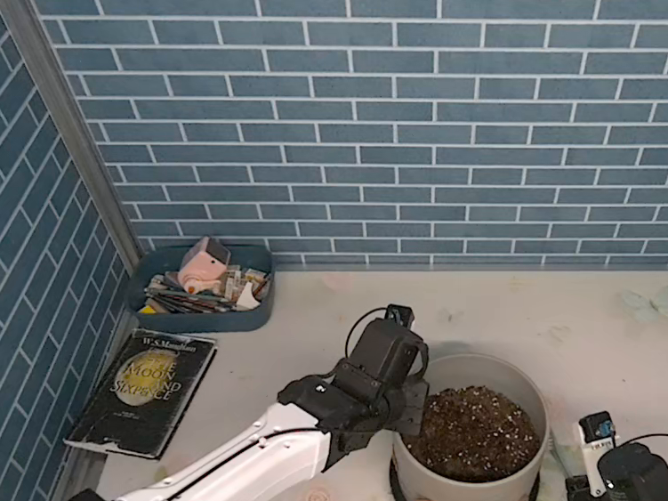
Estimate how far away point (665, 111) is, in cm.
102.4
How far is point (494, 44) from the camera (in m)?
0.937
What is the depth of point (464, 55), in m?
0.951
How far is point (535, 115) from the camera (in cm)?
102.5
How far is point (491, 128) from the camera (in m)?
1.042
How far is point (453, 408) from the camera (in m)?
0.924
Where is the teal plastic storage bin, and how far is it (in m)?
(245, 301), 1.114 m
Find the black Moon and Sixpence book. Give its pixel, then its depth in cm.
(138, 403), 102.5 cm
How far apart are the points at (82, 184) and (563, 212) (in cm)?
81.9
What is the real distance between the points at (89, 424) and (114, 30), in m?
0.574
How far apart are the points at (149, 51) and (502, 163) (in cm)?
55.7
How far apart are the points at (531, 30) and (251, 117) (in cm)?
44.4
